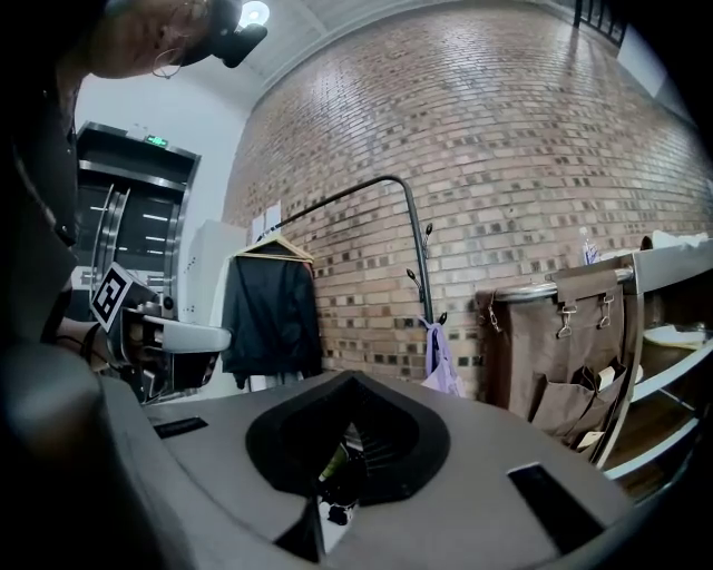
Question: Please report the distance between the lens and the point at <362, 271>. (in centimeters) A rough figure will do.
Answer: 87 cm.

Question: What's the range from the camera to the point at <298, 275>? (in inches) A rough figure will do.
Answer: 38 in.

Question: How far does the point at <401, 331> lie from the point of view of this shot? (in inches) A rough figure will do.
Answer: 30 in.

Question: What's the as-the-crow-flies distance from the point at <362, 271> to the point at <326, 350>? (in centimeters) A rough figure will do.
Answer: 52 cm.

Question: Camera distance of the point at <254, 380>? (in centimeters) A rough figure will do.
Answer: 92 cm.

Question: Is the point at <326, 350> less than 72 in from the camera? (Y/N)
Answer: Y.

